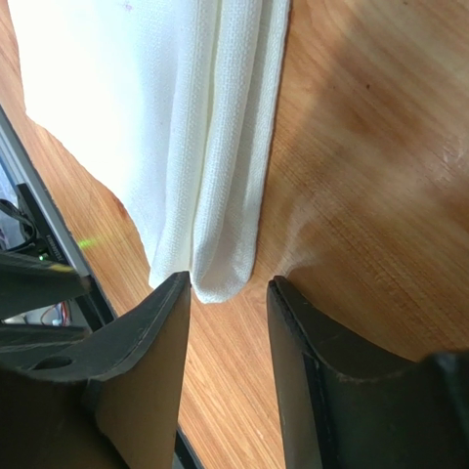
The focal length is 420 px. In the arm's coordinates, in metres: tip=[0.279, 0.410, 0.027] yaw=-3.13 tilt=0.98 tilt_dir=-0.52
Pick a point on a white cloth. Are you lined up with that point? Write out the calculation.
White cloth: at (150, 72)
Spot straight below the gripper: (253, 271)
Error right in the image ≈ -0.058 m
Error up in the image ≈ 0.067 m
Image right, in the arm's axes = (cos(yaw), sin(yaw)) = (cos(-3.13), sin(-3.13)) = (-1.000, -0.012)
Image up, in the arm's axes = (-sin(yaw), cos(yaw)) = (0.012, -1.000)
Move = error right × image right + error up × image up = -0.058 × (-1.000, -0.012) + 0.067 × (0.012, -1.000) = (0.059, -0.066) m
Goal = tip + move = (0.279, 0.410) + (0.059, -0.066) = (0.338, 0.344) m
Distance to move = √(0.059² + (-0.066)²) = 0.089 m
Lined up (within 0.02 m)? 0.089 ≥ 0.02, so no
